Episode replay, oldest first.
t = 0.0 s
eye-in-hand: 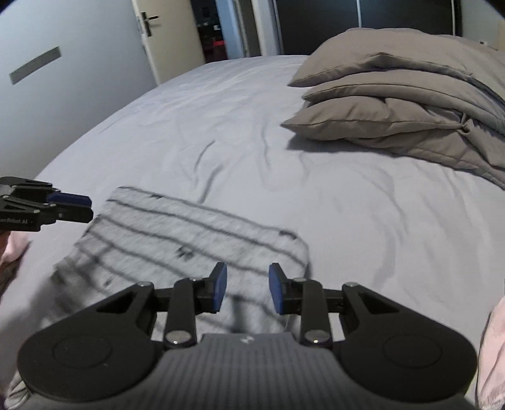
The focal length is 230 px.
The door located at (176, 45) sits 1.83 m from the camera.
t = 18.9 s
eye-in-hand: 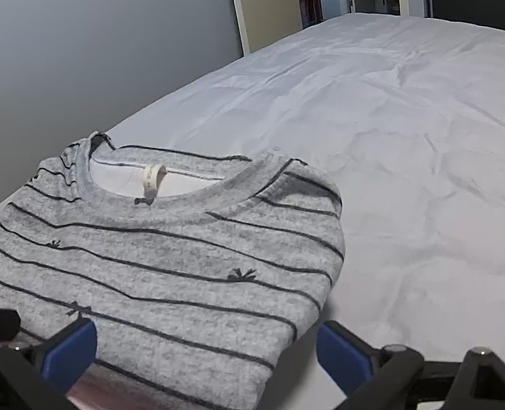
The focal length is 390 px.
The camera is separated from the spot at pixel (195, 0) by 1.79 m.
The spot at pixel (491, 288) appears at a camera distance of 0.30 m.
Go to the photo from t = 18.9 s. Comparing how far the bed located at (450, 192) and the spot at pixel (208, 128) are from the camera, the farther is the spot at pixel (208, 128).
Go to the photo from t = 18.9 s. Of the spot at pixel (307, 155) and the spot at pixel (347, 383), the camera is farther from the spot at pixel (307, 155).
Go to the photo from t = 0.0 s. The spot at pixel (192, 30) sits 1.96 m from the camera.
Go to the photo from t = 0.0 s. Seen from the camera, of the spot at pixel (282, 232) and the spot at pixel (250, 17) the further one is the spot at pixel (250, 17).
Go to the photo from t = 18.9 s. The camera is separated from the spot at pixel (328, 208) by 0.29 m.
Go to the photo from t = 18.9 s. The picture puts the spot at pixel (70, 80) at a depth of 1.38 m.
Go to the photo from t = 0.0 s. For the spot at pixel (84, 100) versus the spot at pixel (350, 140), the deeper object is the spot at pixel (84, 100).
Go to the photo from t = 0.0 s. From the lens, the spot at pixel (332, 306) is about 0.08 m away.
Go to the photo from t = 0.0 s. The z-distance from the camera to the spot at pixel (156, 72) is 1.74 m.
